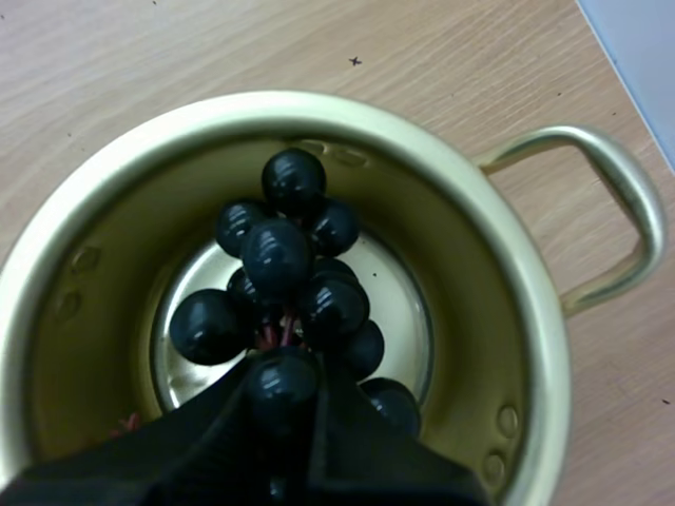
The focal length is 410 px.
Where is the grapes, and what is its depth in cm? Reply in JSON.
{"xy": [289, 285], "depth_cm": 10.5}
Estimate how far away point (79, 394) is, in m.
0.13
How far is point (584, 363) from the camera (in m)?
0.18
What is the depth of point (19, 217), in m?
0.18
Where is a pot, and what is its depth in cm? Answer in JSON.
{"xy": [63, 347], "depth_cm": 12.7}
